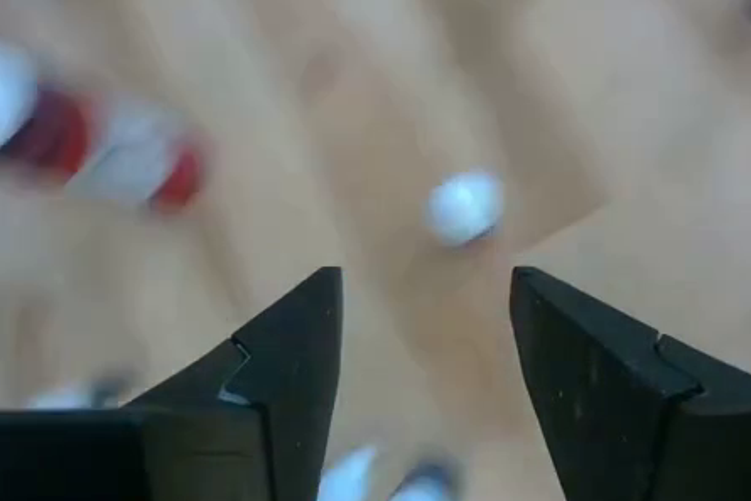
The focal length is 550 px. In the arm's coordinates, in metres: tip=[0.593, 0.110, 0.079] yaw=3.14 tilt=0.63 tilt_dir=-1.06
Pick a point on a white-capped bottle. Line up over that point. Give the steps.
White-capped bottle: at (464, 206)
Going straight down, the gripper lands at: (497, 302)
Error right in the image ≈ -0.003 m
Error up in the image ≈ 0.026 m
Image right, in the arm's axes = (cos(yaw), sin(yaw)) = (cos(3.14), sin(3.14)) = (-1.000, 0.002)
Image up, in the arm's axes = (-sin(yaw), cos(yaw)) = (-0.002, -1.000)
Move = error right × image right + error up × image up = -0.003 × (-1.000, 0.002) + 0.026 × (-0.002, -1.000) = (0.003, -0.026) m
Target = tip + move = (0.593, 0.110) + (0.003, -0.026) = (0.596, 0.084) m
Length of the move = √(0.003² + (-0.026)²) = 0.026 m
Lined up to begin with (within 0.02 m)? 0.026 ≥ 0.02, so no
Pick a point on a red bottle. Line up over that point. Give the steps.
Red bottle: at (49, 130)
Going straight down, the gripper lands at: (497, 302)
Error right in the image ≈ -0.109 m
Error up in the image ≈ 0.046 m
Image right, in the arm's axes = (cos(yaw), sin(yaw)) = (cos(3.14), sin(3.14)) = (-1.000, 0.002)
Image up, in the arm's axes = (-sin(yaw), cos(yaw)) = (-0.002, -1.000)
Move = error right × image right + error up × image up = -0.109 × (-1.000, 0.002) + 0.046 × (-0.002, -1.000) = (0.109, -0.046) m
Target = tip + move = (0.593, 0.110) + (0.109, -0.046) = (0.702, 0.064) m
Length of the move = √(0.109² + (-0.046)²) = 0.118 m
Lined up to begin with (within 0.02 m)? 0.118 ≥ 0.02, so no
